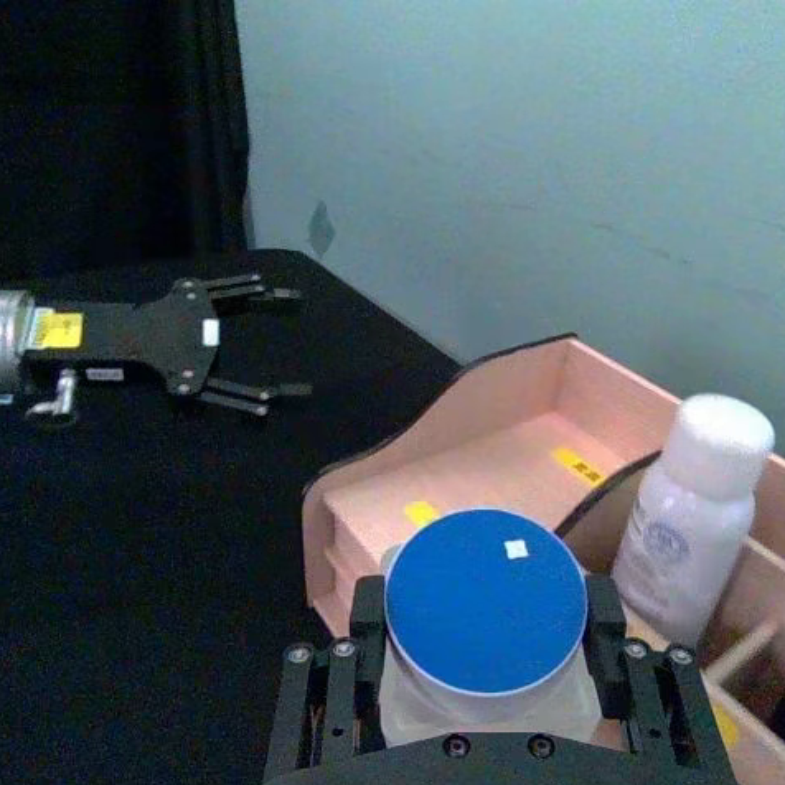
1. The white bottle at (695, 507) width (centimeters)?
4.2
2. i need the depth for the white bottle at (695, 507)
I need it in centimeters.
24.0
